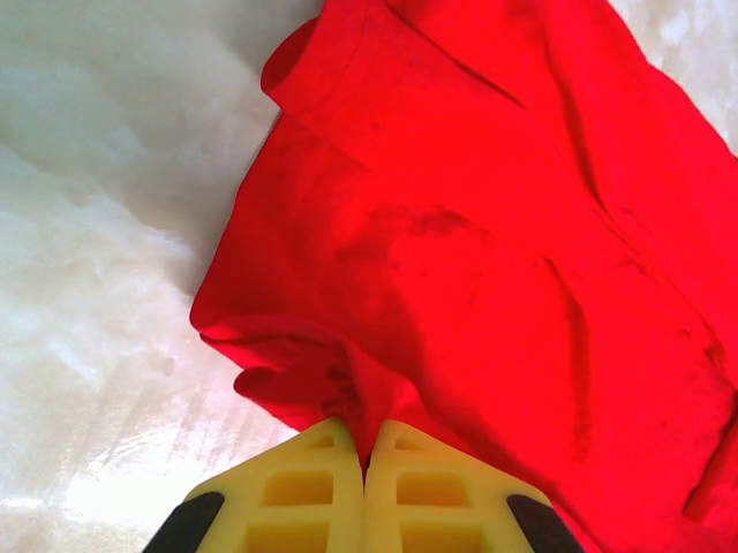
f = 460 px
The spot at pixel (257, 149) appears at a camera distance of 15.3 cm.
From the look of it, the spot at pixel (243, 280) is 15.2 cm from the camera.
The range from the camera to the spot at pixel (529, 495) is 6.4 cm.
The spot at pixel (145, 398) lies at roughly 14.8 cm from the camera.
